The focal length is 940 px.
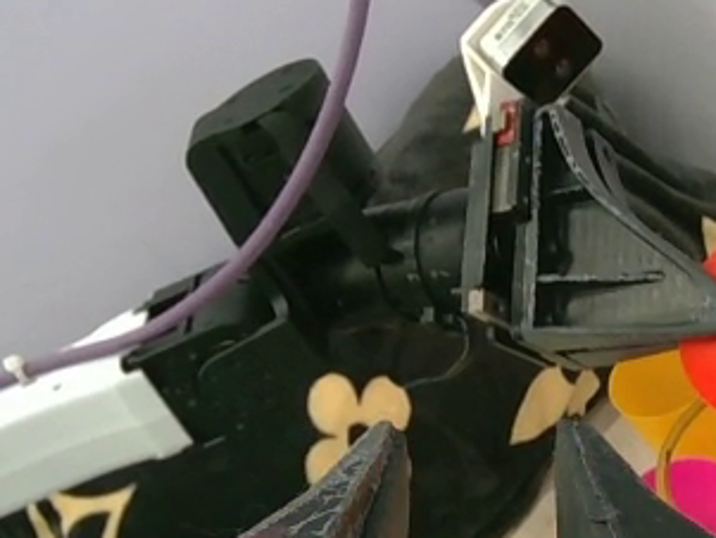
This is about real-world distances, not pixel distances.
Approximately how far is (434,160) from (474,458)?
261 millimetres

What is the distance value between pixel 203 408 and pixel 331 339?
6.7 cm

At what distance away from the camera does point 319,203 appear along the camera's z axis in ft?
1.313

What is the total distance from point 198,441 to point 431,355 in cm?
33.8

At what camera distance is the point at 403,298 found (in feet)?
1.350

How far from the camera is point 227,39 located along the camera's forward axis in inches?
34.85

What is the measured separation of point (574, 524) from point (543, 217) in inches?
10.33

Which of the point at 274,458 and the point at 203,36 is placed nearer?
the point at 274,458

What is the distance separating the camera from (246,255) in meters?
0.409

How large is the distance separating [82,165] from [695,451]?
1.871ft

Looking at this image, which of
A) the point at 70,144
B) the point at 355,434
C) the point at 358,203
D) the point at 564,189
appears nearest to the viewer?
the point at 564,189

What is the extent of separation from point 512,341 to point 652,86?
0.653 metres

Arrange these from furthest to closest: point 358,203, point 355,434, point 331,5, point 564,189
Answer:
point 331,5 → point 355,434 → point 358,203 → point 564,189

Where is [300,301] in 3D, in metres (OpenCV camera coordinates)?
(-0.025, 0.015, 0.434)

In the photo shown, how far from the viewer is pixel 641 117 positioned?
0.990 m

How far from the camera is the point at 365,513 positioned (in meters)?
0.104

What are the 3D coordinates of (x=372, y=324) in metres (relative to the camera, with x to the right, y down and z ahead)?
(0.008, 0.026, 0.443)

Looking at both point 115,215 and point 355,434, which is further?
point 115,215

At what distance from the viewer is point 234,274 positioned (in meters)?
0.420

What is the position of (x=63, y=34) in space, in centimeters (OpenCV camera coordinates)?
(-24.2, -19.5, 83.2)

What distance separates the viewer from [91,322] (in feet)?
2.908

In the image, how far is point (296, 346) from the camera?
431mm

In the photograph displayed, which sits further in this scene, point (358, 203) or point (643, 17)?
point (643, 17)
